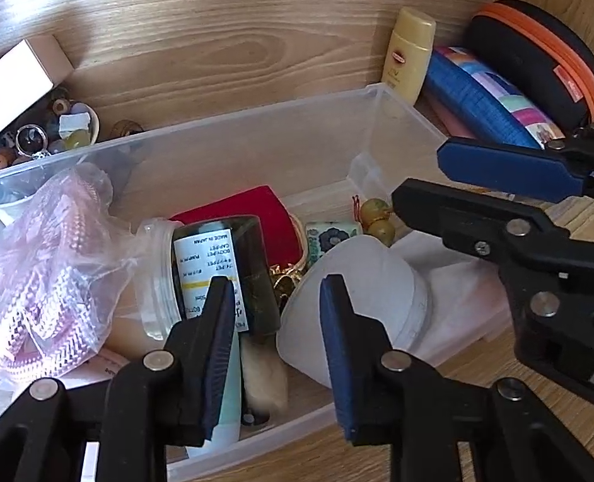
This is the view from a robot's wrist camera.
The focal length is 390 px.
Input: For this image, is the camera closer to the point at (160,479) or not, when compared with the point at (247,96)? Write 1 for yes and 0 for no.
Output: 1
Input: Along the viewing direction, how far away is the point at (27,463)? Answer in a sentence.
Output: The depth is 4.8 centimetres.
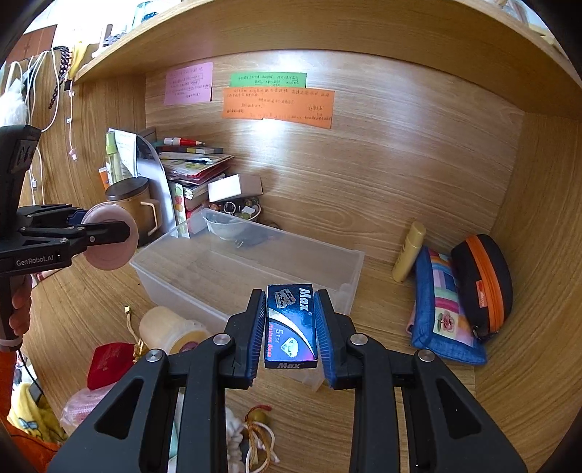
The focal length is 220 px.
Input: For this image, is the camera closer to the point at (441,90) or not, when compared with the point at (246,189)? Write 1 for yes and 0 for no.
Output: 1
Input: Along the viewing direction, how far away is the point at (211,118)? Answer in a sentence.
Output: The depth is 38.2 centimetres.
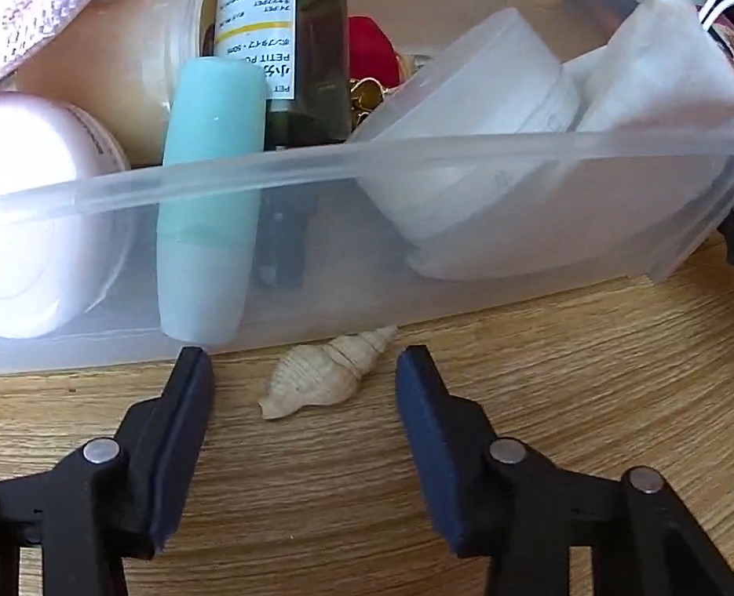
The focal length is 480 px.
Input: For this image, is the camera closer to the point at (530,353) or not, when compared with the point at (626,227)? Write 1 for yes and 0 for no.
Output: 0
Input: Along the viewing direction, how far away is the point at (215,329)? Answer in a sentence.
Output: The depth is 11.4 centimetres.
